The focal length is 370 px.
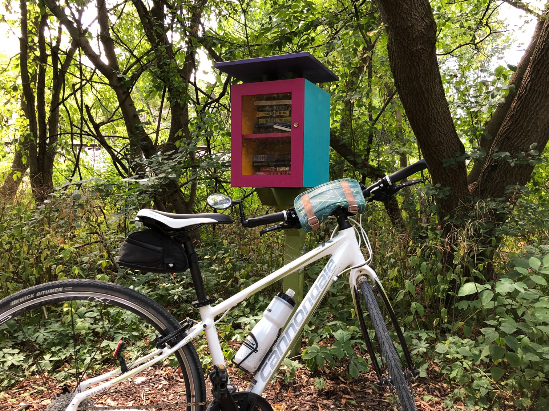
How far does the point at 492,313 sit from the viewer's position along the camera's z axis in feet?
7.92

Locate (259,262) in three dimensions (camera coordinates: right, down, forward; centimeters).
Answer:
(-14, 54, 353)

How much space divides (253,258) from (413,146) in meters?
2.67

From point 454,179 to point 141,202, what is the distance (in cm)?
266

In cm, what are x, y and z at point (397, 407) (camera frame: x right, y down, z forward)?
(55, 90, 165)

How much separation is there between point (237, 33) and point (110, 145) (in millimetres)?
2835

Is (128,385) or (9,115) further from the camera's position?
(9,115)

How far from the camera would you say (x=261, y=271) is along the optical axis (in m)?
3.43

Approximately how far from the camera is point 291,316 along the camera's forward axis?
6.31 ft

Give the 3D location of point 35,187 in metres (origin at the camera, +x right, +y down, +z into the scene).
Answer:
(-2.98, -0.23, 4.67)

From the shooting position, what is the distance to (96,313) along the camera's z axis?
2.56 m

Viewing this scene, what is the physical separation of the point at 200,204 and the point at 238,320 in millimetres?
2621

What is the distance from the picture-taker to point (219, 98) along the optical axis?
175 inches

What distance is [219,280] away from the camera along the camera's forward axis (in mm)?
3368

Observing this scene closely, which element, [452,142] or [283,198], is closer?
[283,198]

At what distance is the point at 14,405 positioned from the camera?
6.30ft

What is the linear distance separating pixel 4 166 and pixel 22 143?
4262 millimetres

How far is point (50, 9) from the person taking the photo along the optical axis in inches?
153

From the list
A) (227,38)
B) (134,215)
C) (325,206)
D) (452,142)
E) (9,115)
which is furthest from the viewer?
(9,115)

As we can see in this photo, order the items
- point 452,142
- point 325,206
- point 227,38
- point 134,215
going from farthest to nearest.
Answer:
point 227,38 → point 134,215 → point 452,142 → point 325,206

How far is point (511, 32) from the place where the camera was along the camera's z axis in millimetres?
5345

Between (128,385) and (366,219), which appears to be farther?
(366,219)

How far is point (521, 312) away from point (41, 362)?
2777 mm
